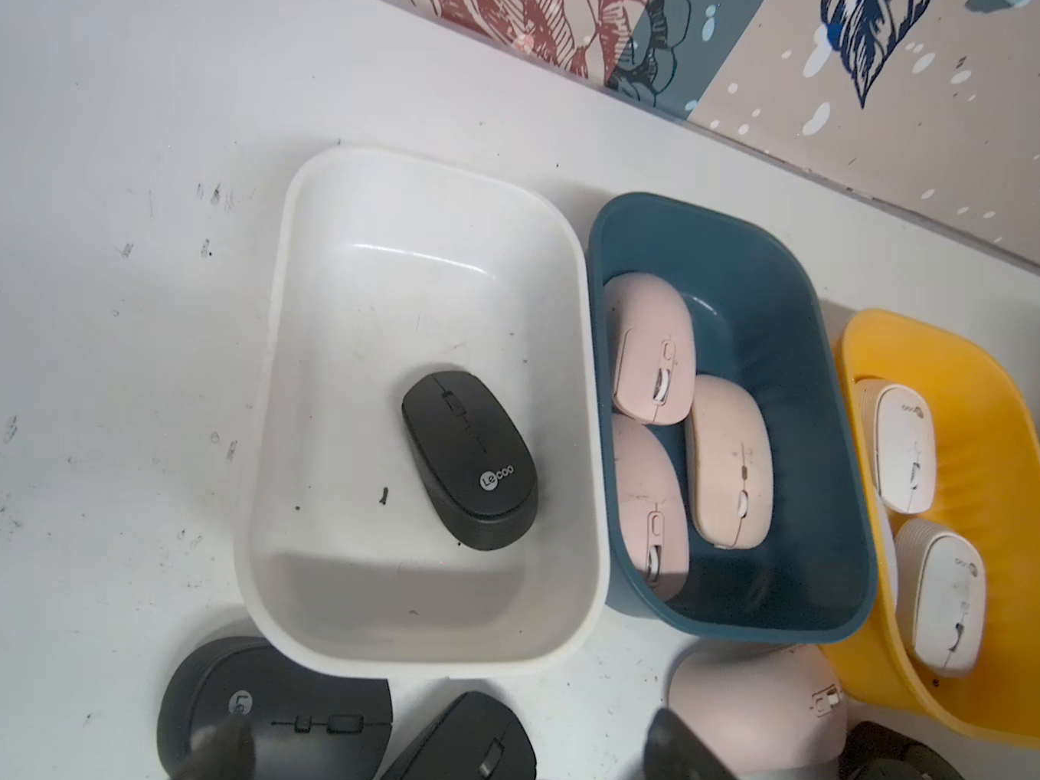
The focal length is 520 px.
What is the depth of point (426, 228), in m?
0.325
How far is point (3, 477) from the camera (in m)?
0.239
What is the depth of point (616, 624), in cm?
29.9
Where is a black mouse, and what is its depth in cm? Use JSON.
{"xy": [320, 718], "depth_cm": 22.1}
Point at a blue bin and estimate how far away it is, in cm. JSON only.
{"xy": [789, 591], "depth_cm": 30.9}
